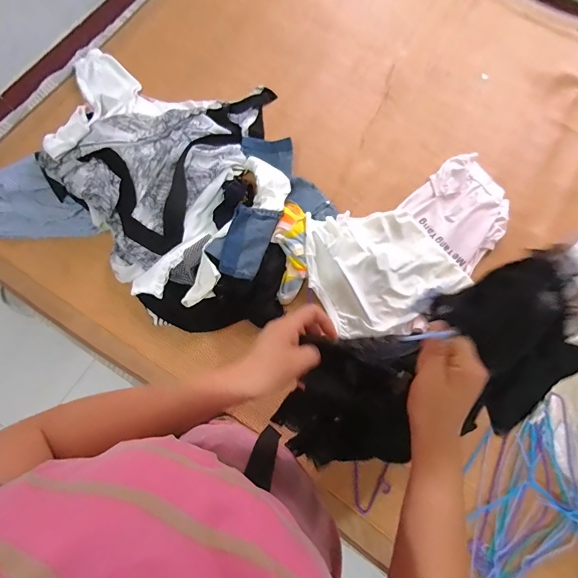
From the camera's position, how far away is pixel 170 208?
0.926 metres

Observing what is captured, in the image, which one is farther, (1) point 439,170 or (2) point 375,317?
(1) point 439,170

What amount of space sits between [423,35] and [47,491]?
147.5cm

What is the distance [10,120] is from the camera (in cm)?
106.0

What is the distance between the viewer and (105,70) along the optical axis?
109.0cm

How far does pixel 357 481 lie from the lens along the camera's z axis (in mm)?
804

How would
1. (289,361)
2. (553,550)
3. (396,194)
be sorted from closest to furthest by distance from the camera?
(289,361) < (553,550) < (396,194)

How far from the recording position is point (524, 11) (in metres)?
1.187

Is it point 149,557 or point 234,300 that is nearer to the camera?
point 149,557

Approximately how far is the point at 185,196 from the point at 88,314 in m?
0.387

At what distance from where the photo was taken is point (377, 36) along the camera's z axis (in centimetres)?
118.1

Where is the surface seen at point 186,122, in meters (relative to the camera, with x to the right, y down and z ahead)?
(-0.284, -0.463, 0.992)

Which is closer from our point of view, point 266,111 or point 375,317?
point 375,317

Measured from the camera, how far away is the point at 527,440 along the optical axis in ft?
2.710

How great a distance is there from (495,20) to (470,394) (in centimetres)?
138.5

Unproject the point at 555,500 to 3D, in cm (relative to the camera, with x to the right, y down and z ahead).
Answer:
(57.7, 45.7, 77.1)

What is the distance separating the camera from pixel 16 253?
3.045 ft

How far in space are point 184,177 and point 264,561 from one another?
886mm

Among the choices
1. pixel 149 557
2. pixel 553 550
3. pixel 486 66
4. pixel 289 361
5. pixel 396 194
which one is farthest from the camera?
pixel 486 66

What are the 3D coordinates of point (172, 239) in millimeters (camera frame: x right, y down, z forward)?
(-304, -130, 929)

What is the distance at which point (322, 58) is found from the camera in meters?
1.174

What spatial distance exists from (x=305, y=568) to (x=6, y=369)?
1.711 m

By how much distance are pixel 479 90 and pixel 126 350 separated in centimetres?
129.1
